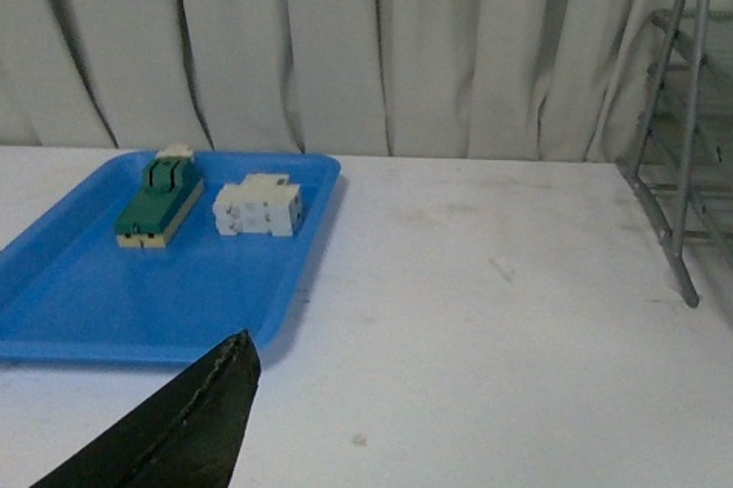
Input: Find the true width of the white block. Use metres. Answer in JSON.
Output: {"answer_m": 0.083}
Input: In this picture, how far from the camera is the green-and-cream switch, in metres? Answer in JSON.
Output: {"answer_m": 0.609}
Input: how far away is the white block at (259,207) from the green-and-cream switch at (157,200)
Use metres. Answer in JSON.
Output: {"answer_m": 0.105}
